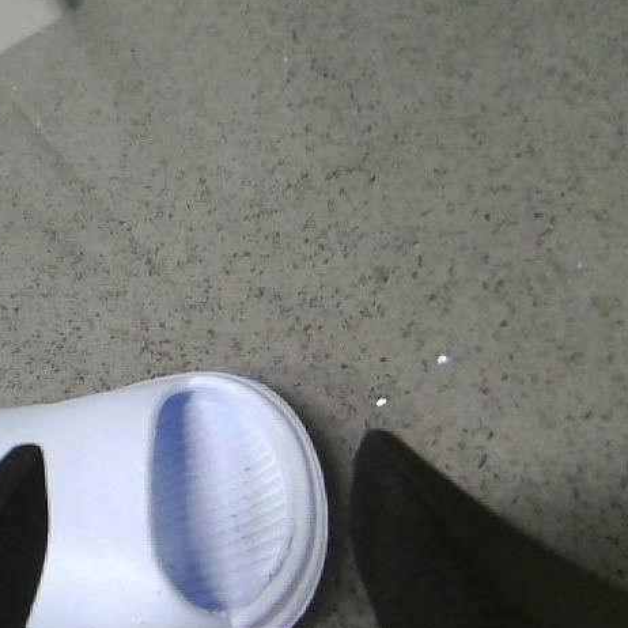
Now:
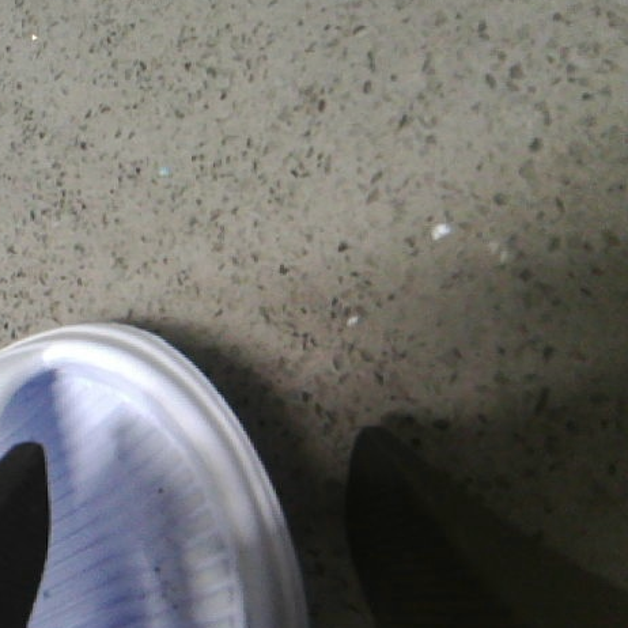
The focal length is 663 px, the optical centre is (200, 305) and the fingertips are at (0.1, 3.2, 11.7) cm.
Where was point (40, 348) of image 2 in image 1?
[187, 377]
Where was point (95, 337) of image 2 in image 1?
[225, 377]
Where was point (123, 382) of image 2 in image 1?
[240, 404]
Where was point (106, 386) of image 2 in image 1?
[225, 406]
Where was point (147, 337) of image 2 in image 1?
[258, 384]
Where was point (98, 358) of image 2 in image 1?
[227, 387]
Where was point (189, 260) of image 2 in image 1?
[284, 351]
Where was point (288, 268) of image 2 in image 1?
[347, 366]
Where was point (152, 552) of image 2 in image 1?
[234, 506]
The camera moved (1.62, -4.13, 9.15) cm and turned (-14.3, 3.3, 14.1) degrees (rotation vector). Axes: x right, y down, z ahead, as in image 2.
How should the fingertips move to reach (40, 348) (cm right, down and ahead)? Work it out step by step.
Match in image 1: (187, 377)
Lens distortion: small
With the camera's turn undone = (187, 377) rotated by (14.3, -3.3, -14.1) degrees = (146, 218)
Disparity in y = 218 − 348 = -130 px
Pixels from centre = 218 − 305 = -87 px
Depth = (focal length × move down − pixels from centre × move ahead) / disparity = (663 × (-4.13) − (-87) × 9.15) / (-130) = (-2738.19 − (-796.05)) / (-130) = -1942.14 / (-130) = 14.9 cm
Right of the camera = (x − centre x) × depth / focal length = (40 − 200) × 14.9 / 663 = -3.6 cm
Down from the camera = (y − centre y) × depth / focal length = (348 − 305) × 14.9 / 663 = 1.0 cm
Offset = (right, down, depth) − fingertips = (-3.6, 1.0, 14.9) − (0.1, 3.2, 11.7) = (-3.7, -2.2, 3.2) cm
If I closed now, would that point be between the fingertips? no
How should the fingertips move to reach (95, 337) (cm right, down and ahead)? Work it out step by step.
Match in image 1: (225, 377)
Lens distortion: small
With the camera's turn undone = (225, 377) rotated by (14.3, -3.3, -14.1) degrees = (183, 209)
Disparity in y = 209 − 337 = -128 px
Pixels from centre = 209 − 305 = -96 px
Depth = (focal length × move down − pixels from centre × move ahead) / disparity = (663 × (-4.13) − (-96) × 9.15) / (-128) = (-2738.19 − (-878.4)) / (-128) = -1859.79 / (-128) = 14.5 cm
Right of the camera = (x − centre x) × depth / focal length = (95 − 200) × 14.5 / 663 = -2.3 cm
Down from the camera = (y − centre y) × depth / focal length = (337 − 305) × 14.5 / 663 = 0.7 cm
Offset = (right, down, depth) − fingertips = (-2.3, 0.7, 14.5) − (0.1, 3.2, 11.7) = (-2.4, -2.5, 2.8) cm
If I closed now, would that point be between the fingertips? no
